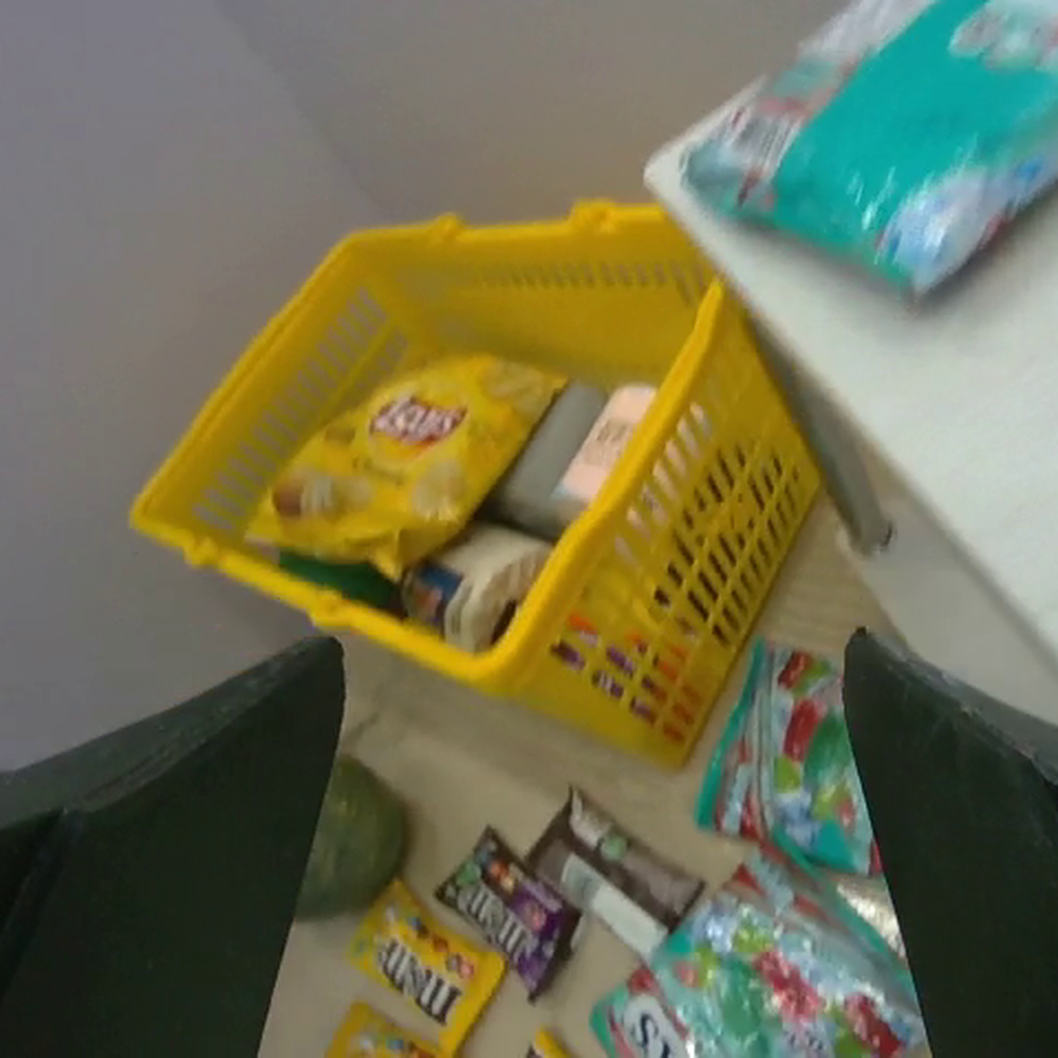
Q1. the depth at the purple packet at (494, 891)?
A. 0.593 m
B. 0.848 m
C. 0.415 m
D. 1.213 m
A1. A

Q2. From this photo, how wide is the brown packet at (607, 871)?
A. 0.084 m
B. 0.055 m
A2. B

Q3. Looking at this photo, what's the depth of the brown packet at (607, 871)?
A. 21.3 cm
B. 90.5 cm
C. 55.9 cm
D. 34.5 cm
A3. C

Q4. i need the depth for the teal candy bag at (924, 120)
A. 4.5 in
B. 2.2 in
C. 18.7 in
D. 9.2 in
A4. D

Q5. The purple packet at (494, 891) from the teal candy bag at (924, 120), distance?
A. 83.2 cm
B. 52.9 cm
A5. B

